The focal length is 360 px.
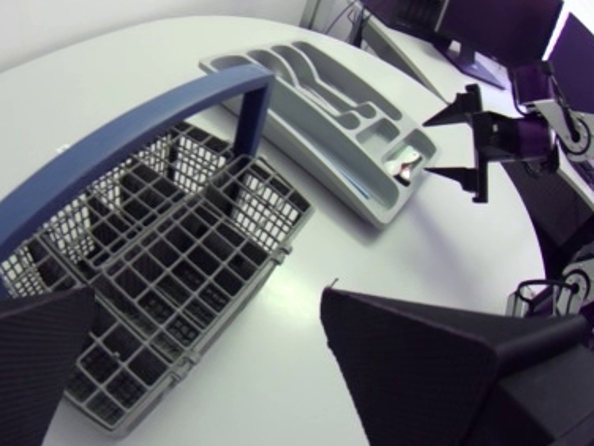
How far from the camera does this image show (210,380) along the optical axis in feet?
0.94

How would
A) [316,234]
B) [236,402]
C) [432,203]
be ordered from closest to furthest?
[236,402]
[316,234]
[432,203]

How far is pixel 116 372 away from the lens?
15.6cm

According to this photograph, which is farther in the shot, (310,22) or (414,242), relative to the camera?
(310,22)

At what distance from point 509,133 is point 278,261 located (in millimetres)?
339

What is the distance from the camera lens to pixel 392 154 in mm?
575

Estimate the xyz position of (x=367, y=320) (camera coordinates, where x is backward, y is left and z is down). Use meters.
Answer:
(-0.088, -0.019, 0.024)

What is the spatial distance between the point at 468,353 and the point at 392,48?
1255 millimetres

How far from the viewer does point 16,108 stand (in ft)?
1.25

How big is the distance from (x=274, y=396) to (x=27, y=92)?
539mm

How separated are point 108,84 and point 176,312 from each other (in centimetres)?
44.8

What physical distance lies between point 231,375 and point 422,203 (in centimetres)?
39.5

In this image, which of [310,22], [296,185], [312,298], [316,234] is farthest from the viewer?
[310,22]

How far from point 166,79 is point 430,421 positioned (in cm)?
59.0

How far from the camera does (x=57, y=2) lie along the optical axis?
0.44 m

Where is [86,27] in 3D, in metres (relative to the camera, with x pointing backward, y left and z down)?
(-0.538, 0.394, -0.391)

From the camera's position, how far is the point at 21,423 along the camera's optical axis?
0.05 meters

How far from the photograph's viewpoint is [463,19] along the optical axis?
102.2cm

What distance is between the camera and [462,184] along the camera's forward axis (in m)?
0.46

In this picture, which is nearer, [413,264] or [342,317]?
[342,317]

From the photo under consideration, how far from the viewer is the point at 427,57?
111.5cm

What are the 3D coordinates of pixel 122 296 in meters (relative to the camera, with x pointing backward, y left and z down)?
(-0.183, 0.097, 0.043)

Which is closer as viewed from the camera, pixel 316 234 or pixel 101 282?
pixel 101 282
